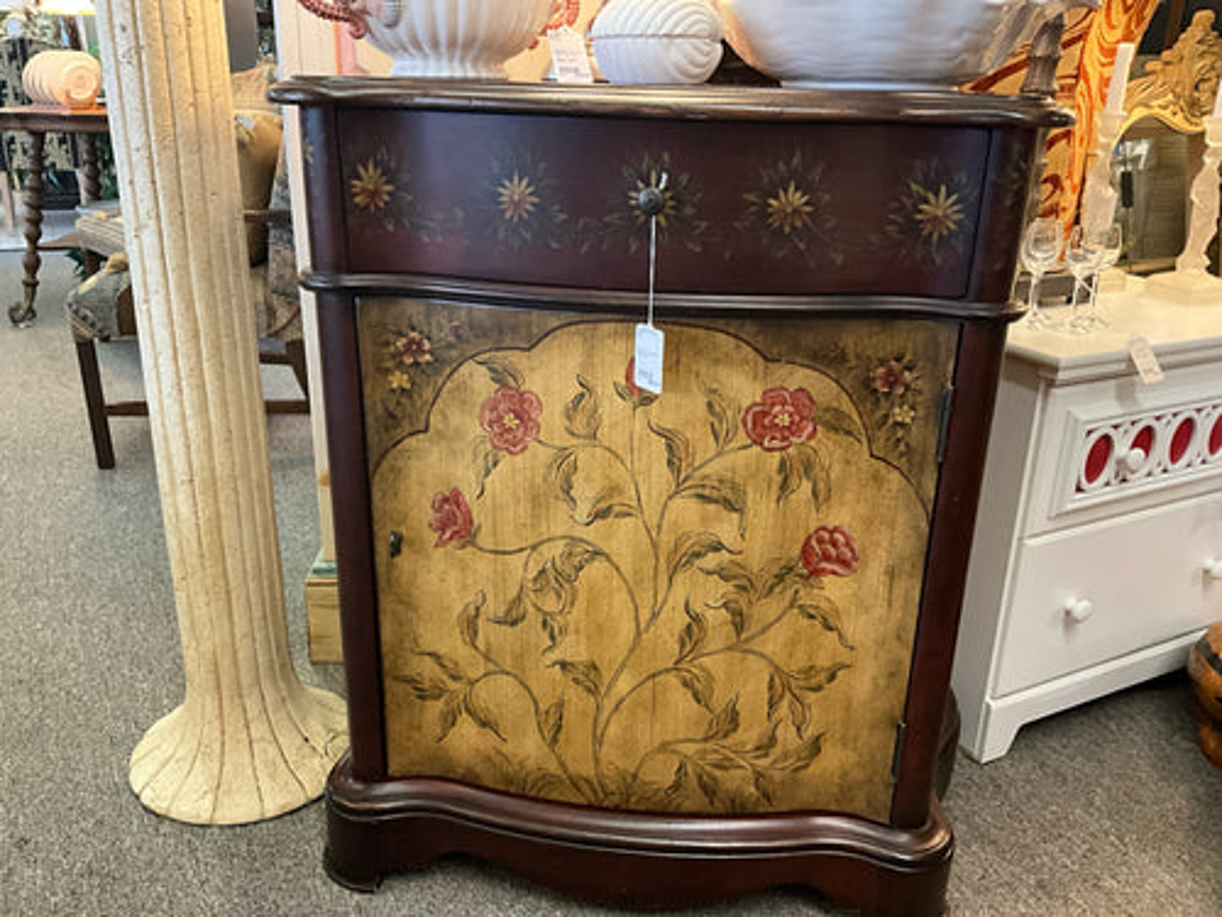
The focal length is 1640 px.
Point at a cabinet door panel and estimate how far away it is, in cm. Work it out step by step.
Pixel: (651, 553)
Edge pixels: (377, 519), (920, 588)
Apparent span = sqrt((920 - 377)^2 + (588 - 519)^2) = 547 px
True span ≈ 60.8 cm
Distance = focal length * true span / apparent span = 1640 * 60.8 / 547 = 182.3 cm
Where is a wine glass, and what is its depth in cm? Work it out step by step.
Pixel: (1039, 262)
Edge pixels: (1030, 326), (1047, 218)
Apparent span = sqrt((1047 - 1030)^2 + (326 - 218)^2) = 109 px
True span ≈ 14.4 cm
Distance = focal length * true span / apparent span = 1640 * 14.4 / 109 = 216.7 cm
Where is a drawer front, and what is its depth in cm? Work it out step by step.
Pixel: (702, 218)
Edge pixels: (311, 179), (1020, 213)
Apparent span = sqrt((1020 - 311)^2 + (213 - 179)^2) = 710 px
True span ≈ 71.4 cm
Distance = focal length * true span / apparent span = 1640 * 71.4 / 710 = 164.9 cm
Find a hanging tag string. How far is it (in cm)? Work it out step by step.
Pixel: (653, 243)
Edge pixels: (648, 324), (663, 172)
Apparent span = sqrt((663 - 648)^2 + (324 - 172)^2) = 153 px
True span ≈ 15.2 cm
Distance = focal length * true span / apparent span = 1640 * 15.2 / 153 = 162.9 cm
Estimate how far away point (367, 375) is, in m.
1.787
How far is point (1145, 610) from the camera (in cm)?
236.3
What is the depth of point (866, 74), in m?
1.715
